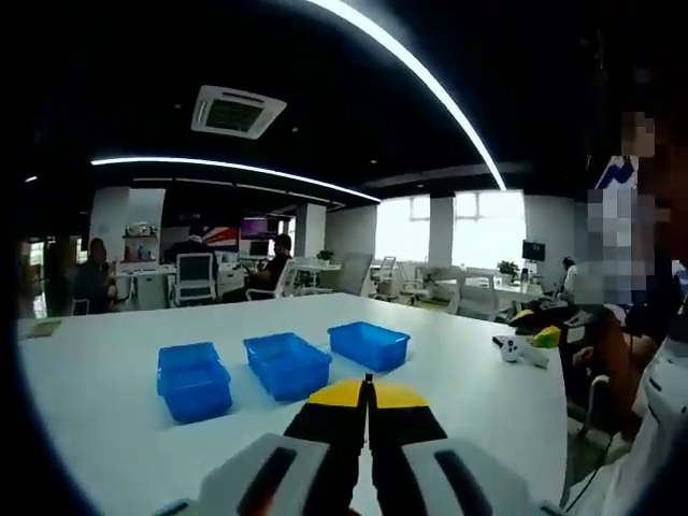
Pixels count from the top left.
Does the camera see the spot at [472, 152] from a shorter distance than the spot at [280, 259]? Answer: No
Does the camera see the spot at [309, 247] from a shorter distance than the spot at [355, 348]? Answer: No
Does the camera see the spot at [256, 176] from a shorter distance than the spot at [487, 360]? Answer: No
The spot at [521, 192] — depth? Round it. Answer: ~329cm
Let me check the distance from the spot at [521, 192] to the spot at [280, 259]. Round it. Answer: ~428cm
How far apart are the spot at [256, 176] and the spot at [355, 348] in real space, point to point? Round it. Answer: ~454cm
